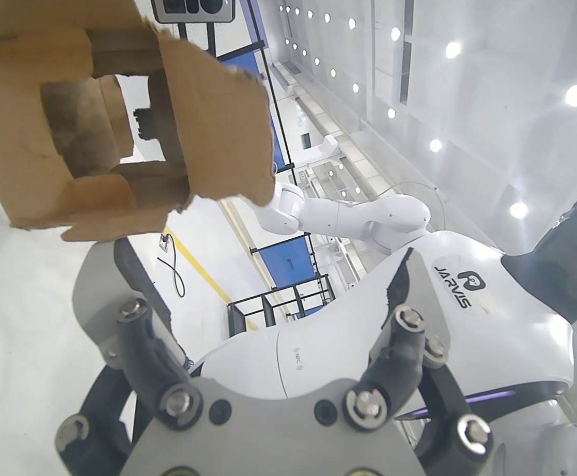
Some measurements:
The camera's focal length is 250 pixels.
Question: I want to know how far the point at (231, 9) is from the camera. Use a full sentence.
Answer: Measured from the camera, the point at (231, 9) is 19.5 centimetres away.

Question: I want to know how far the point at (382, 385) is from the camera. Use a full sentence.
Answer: Measured from the camera, the point at (382, 385) is 6.2 centimetres away.

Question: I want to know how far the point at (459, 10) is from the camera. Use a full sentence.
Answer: Measured from the camera, the point at (459, 10) is 289.6 centimetres away.

